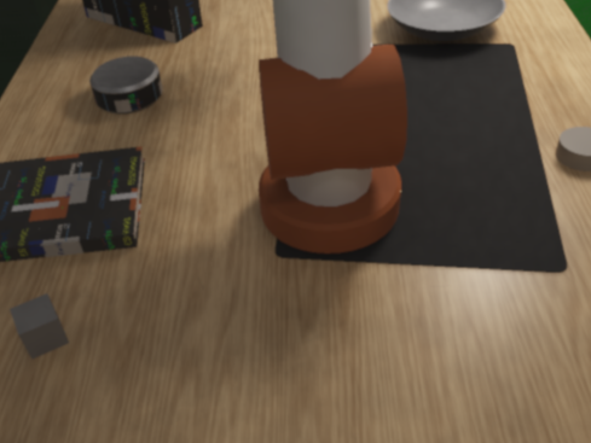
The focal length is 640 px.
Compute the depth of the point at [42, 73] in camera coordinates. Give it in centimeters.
86.3 cm

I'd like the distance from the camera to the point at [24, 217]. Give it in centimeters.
61.2 cm

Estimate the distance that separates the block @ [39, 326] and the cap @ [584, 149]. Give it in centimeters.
52.6 cm

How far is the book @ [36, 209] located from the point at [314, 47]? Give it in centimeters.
31.8 cm

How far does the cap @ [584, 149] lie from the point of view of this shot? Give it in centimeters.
64.8 cm

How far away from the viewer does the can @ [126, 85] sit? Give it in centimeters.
75.6 cm

